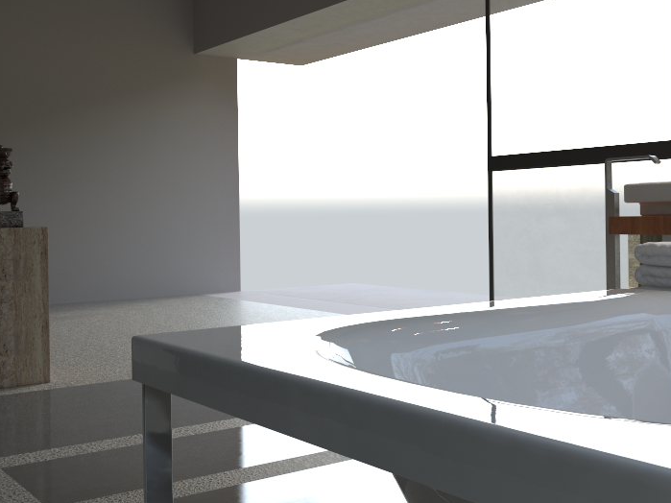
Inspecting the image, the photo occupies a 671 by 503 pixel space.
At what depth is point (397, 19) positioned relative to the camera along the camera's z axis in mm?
6868

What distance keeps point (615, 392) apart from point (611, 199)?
228cm

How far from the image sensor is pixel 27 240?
3.68m

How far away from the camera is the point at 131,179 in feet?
25.3

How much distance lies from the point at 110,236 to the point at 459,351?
6.21 metres

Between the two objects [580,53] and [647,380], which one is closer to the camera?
[647,380]

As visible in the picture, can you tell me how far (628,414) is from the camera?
209 centimetres

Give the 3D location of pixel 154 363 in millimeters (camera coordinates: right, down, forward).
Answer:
(-324, 200, 1510)

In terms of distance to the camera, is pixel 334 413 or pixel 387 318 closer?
pixel 334 413

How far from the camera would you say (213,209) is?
8248 mm

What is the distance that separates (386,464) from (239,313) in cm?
552

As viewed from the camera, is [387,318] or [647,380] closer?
[387,318]

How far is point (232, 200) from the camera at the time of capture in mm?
8376

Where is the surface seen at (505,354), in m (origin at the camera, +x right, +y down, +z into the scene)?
(0.37, 0.23, 1.92)

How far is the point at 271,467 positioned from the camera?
2.48 metres

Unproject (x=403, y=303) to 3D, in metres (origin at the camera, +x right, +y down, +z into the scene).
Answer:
(0.56, 0.43, 7.10)

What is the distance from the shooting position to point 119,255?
7.66 m

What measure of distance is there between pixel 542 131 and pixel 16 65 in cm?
462

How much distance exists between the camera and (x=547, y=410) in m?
0.97

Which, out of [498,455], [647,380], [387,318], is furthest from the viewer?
[647,380]

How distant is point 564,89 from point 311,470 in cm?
583

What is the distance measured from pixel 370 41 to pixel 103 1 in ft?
8.01

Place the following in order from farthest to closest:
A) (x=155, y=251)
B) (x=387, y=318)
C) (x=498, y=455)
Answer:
1. (x=155, y=251)
2. (x=387, y=318)
3. (x=498, y=455)
